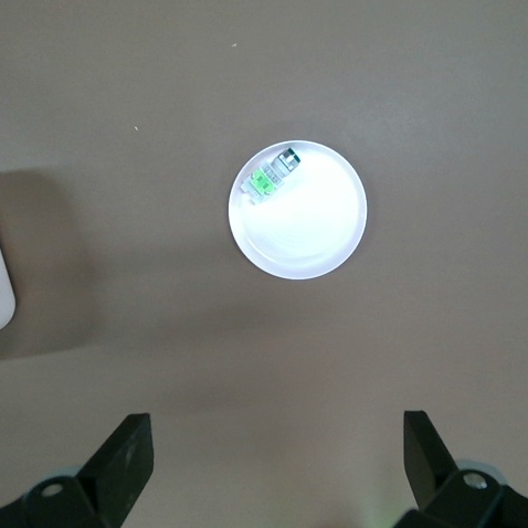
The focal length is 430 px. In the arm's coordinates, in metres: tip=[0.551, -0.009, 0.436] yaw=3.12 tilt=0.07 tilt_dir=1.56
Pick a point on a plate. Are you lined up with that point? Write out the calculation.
Plate: pixel (299, 234)
Spot straight below the gripper: (295, 250)
Error right in the image ≈ 0.008 m
Error up in the image ≈ 0.022 m
Image right, in the arm's axes = (cos(yaw), sin(yaw)) = (cos(3.12), sin(3.12)) = (-1.000, 0.022)
Image up, in the arm's axes = (-sin(yaw), cos(yaw)) = (-0.022, -1.000)
Move = error right × image right + error up × image up = 0.008 × (-1.000, 0.022) + 0.022 × (-0.022, -1.000) = (-0.008, -0.022) m
Goal = tip + move = (0.551, -0.009) + (-0.008, -0.022) = (0.543, -0.031) m
Distance to move = √((-0.008)² + (-0.022)²) = 0.023 m
Lined up (within 0.02 m)? 0.023 ≥ 0.02, so no
